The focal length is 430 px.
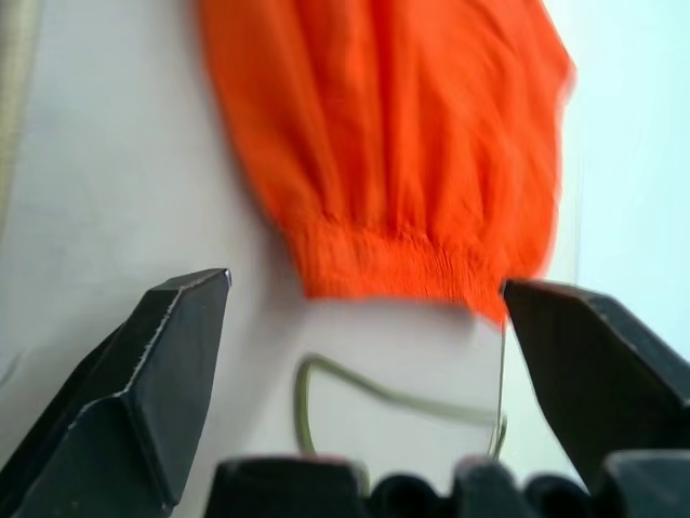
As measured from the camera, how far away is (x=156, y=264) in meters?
0.110

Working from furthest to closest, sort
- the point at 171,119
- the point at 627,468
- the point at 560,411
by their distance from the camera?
1. the point at 171,119
2. the point at 560,411
3. the point at 627,468

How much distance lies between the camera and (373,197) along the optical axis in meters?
0.141

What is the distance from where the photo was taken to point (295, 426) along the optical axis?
14.2cm

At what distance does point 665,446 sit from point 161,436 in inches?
2.81

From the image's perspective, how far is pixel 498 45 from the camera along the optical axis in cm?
23.0

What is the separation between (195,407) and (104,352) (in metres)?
0.020

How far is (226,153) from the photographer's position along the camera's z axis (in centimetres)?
12.4

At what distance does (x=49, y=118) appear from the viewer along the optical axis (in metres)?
0.091

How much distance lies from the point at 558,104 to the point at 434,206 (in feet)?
0.628

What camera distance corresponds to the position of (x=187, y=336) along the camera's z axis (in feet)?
0.241

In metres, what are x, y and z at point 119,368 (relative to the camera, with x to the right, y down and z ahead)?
(-0.032, 0.015, 0.059)

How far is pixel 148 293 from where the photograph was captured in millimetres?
75

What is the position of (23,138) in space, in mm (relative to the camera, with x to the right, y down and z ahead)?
(-67, -25, 88)

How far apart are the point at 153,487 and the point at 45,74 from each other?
0.087m

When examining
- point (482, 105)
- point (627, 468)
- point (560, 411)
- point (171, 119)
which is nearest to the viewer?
point (627, 468)

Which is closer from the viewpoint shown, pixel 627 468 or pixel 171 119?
pixel 627 468

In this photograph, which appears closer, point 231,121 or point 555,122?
point 231,121

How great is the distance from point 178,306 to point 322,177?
2.78 inches

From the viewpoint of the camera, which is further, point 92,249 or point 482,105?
point 482,105

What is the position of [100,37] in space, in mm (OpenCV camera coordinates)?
(-59, -53, 100)

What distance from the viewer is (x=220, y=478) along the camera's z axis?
0.164 feet
